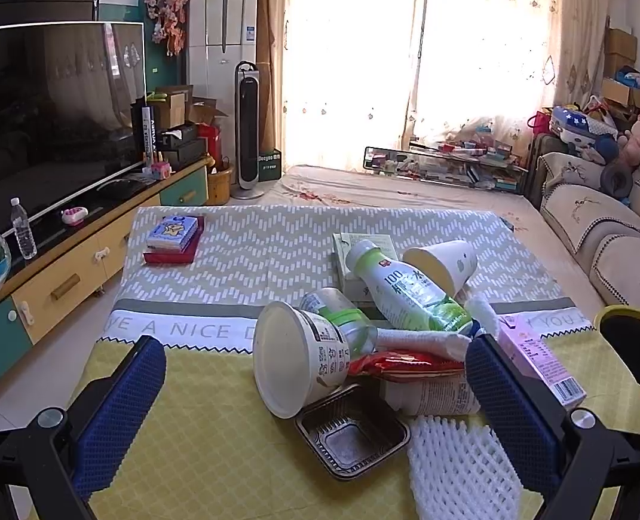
What's the distance to the spot at pixel column 46, row 427 from the camera position in inches? Just the number. -> 2.2
What's the distance to the spot at pixel column 269, row 444 from the camera position in inches? Just the number. -> 10.3
What's the distance to the spot at pixel column 244, row 442 from the camera position in inches? Just the number. -> 10.2
What's the distance to the spot at pixel column 462, row 411 from the camera position in inches? Just the number. -> 10.6
What's the distance to the spot at pixel column 267, row 116 from the camera position in inches? Just the number. -> 108.7
What's the distance to the spot at pixel column 538, row 162 from the camera position in inches? Just the number. -> 87.6
How far is the spot at pixel column 345, row 29 from where the picture was taken in inches? Just the number. -> 97.0
